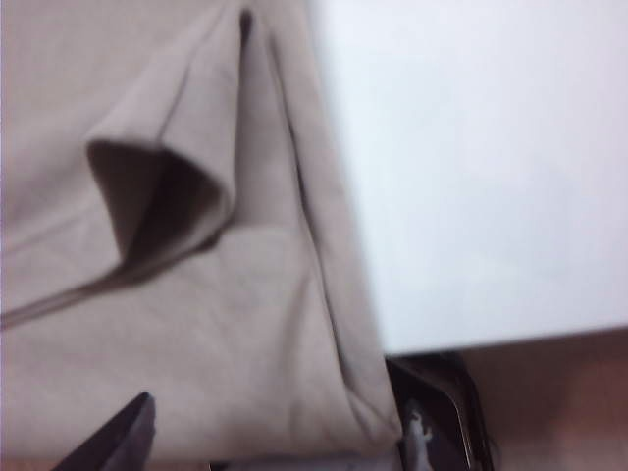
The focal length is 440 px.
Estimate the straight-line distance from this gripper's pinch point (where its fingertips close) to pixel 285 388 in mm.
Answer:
20

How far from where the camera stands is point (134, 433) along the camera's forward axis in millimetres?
86

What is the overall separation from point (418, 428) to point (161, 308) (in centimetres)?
8.9

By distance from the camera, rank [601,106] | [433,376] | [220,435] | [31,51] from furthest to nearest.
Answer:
[433,376] > [31,51] > [220,435] > [601,106]

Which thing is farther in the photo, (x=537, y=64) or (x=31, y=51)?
(x=31, y=51)

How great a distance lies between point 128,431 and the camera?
82mm

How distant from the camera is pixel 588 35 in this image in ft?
0.329

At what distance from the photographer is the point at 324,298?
127mm

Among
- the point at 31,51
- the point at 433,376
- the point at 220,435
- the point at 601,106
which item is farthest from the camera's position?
the point at 433,376

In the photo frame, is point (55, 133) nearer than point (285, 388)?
No

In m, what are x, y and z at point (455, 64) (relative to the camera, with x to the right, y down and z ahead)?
(0.033, -0.042, 0.110)

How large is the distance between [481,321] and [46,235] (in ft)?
0.489

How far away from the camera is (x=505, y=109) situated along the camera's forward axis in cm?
10.8

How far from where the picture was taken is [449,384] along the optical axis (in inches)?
31.57

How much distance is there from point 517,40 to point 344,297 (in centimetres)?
7.8

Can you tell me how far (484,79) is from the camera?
109 millimetres

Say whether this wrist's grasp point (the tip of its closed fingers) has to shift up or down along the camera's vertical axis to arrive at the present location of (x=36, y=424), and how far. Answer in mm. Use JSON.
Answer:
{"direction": "down", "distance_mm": 28}

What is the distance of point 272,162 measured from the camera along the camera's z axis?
0.423ft

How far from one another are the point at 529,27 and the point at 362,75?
4.0cm

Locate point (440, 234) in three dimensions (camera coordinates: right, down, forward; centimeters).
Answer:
(3.2, 0.0, 11.7)

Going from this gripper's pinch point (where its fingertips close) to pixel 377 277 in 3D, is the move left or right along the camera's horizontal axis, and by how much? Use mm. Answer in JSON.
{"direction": "right", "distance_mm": 25}

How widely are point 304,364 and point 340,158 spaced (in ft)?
0.184

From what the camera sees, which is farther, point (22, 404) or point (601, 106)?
point (22, 404)

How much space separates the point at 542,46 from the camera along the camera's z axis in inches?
4.08

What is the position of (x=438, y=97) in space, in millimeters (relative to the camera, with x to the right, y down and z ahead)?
(30, -34, 113)

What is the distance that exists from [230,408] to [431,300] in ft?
0.202

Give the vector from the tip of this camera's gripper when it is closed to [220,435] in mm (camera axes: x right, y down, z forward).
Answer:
(-18, 18, 26)
